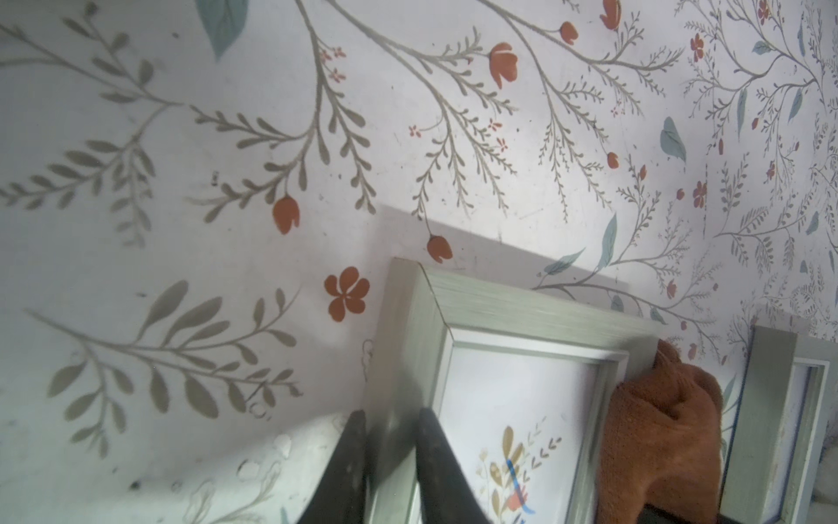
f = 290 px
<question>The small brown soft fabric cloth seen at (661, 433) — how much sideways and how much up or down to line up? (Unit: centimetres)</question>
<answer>Adjust 12.2 centimeters right and 4.0 centimeters down.</answer>
